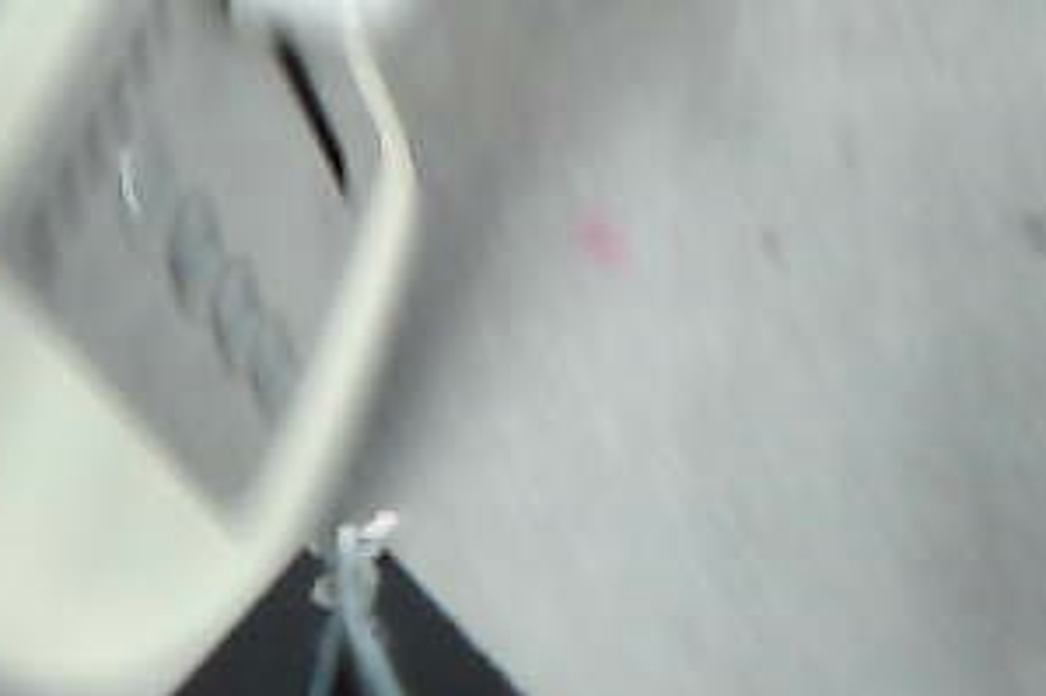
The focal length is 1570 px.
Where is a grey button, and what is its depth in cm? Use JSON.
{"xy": [197, 253], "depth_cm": 25.1}
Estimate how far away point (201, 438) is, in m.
0.267
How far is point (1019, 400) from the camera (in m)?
0.313
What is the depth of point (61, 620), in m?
0.272
